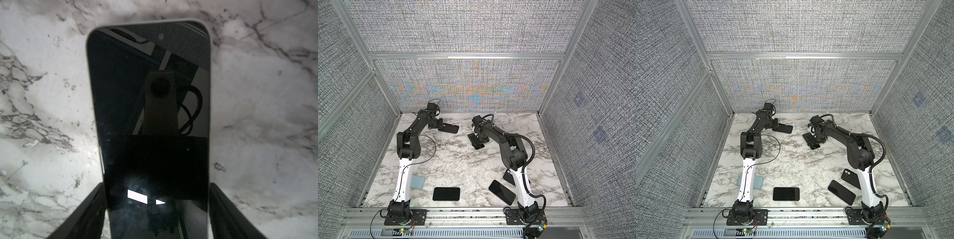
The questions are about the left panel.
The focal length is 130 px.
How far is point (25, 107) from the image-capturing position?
103mm

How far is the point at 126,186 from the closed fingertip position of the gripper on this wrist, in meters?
0.022

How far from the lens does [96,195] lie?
0.268ft

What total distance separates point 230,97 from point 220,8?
0.049 meters

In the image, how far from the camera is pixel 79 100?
0.319 ft

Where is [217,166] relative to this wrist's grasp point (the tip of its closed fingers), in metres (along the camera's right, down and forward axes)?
(0.044, -0.015, 0.002)

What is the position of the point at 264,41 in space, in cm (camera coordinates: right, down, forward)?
(6.2, -4.3, 7.7)

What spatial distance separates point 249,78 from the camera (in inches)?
3.24

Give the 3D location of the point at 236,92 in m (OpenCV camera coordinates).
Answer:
(0.049, -0.016, 0.085)

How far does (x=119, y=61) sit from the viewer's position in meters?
0.080

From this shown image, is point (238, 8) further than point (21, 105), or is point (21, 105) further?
point (21, 105)

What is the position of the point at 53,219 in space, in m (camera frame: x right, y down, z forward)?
(-0.098, 0.088, 0.127)

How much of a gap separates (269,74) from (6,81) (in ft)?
0.606

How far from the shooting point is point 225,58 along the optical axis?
3.19 inches

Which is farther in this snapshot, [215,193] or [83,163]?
[83,163]

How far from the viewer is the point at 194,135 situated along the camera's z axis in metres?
0.085

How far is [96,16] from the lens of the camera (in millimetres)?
83

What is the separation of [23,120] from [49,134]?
23mm

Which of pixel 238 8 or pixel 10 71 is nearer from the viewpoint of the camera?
pixel 238 8

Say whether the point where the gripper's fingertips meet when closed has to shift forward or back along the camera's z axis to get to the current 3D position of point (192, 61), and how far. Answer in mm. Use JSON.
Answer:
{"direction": "back", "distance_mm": 18}

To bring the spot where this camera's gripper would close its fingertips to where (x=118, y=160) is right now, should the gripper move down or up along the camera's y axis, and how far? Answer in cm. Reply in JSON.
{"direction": "up", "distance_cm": 2.2}

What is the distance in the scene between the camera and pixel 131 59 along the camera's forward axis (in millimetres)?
79

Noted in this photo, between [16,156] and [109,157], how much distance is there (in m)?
0.093

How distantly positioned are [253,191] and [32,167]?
0.588 ft

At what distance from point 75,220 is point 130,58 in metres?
0.084
